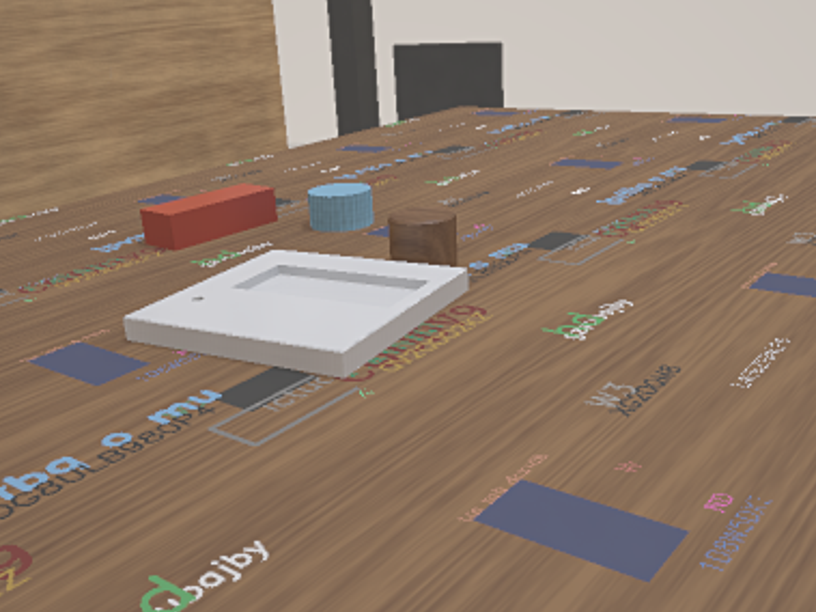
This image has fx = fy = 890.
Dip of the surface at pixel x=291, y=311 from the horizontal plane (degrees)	0 degrees
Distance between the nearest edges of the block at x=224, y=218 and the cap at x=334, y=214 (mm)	21 mm
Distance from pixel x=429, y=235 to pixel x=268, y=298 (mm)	74 mm
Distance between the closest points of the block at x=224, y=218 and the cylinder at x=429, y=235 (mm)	103 mm
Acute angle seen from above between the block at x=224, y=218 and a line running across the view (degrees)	49 degrees
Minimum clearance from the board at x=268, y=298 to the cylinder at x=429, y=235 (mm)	9 mm
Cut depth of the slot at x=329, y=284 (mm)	4 mm
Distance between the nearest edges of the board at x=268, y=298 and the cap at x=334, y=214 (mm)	60 mm
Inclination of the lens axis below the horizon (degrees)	19 degrees
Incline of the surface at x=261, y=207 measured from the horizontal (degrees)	90 degrees
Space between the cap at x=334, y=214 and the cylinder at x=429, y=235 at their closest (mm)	60 mm
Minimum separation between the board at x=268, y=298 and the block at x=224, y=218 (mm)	65 mm
